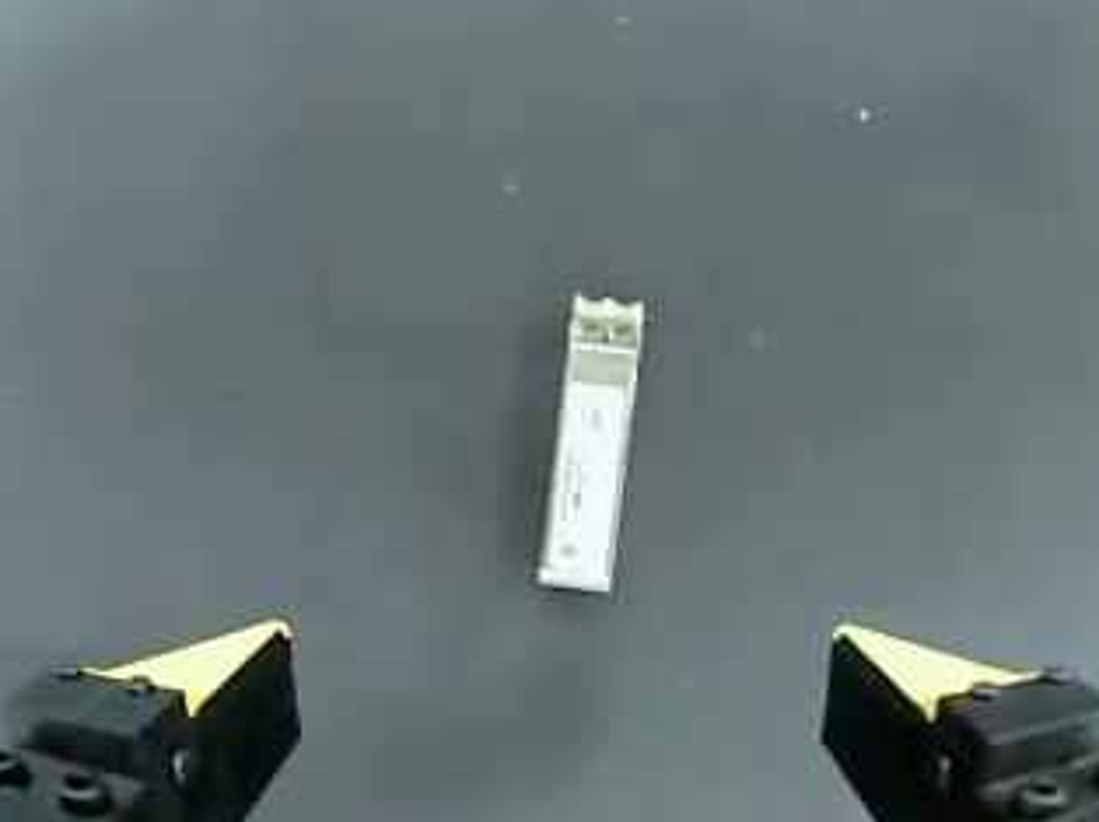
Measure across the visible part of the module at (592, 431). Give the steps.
Real size: about 5.7 cm
Endpoints: (573, 590), (609, 299)
Size in the image = sqrt((609 - 573)^2 + (590 - 299)^2) = 293 px
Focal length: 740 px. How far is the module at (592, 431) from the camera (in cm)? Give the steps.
Depth = focal length * real size / size in the image = 740 * 5.7 / 293 = 14.4 cm
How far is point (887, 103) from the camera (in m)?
0.155
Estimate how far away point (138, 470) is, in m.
0.151
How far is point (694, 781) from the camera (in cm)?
13.1
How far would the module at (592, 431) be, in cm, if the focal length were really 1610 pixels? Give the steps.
Depth = focal length * real size / size in the image = 1610 * 5.7 / 293 = 31.3 cm
